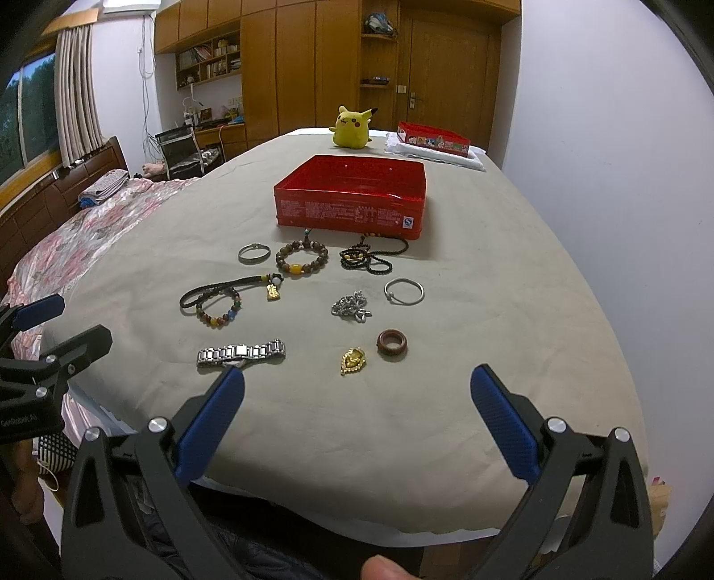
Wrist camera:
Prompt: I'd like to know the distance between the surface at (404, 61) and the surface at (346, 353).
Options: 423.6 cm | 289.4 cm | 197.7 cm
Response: 289.4 cm

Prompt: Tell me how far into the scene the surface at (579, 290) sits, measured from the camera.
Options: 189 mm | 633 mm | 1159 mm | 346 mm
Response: 346 mm

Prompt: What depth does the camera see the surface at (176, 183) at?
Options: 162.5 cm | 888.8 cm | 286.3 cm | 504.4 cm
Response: 162.5 cm

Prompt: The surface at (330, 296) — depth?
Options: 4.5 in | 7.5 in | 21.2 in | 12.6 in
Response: 12.6 in

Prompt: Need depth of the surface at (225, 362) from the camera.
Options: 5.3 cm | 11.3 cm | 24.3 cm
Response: 24.3 cm

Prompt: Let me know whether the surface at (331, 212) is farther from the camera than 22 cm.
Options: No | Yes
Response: Yes

